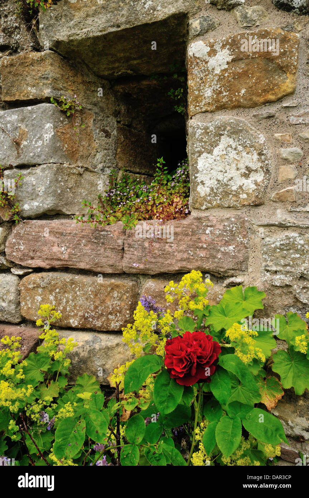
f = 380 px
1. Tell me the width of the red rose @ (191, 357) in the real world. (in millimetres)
85mm
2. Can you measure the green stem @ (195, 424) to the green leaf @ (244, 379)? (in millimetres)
132mm
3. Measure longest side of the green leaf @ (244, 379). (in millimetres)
83mm
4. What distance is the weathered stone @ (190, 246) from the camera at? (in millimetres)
764mm
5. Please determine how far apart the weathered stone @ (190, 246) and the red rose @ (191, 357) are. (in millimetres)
275mm
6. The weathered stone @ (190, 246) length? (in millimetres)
250mm
